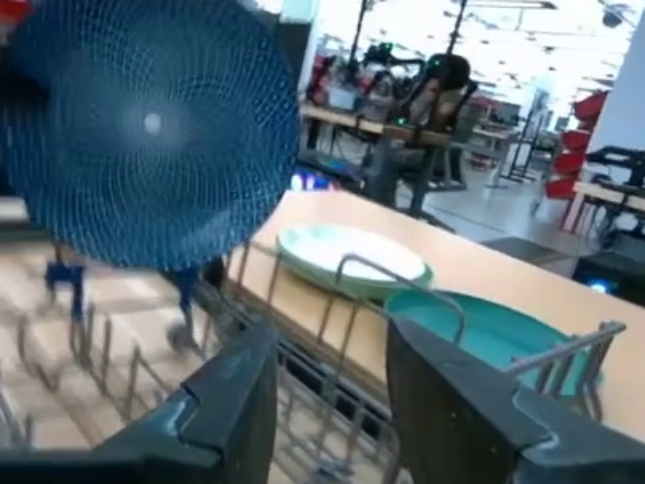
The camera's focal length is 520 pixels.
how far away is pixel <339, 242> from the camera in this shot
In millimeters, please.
878mm.

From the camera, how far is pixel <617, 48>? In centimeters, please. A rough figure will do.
498cm.

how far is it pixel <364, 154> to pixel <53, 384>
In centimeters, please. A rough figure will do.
300cm.

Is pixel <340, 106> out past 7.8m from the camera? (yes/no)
No.

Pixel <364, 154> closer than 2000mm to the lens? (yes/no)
No.

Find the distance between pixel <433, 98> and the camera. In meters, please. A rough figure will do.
3.50m.

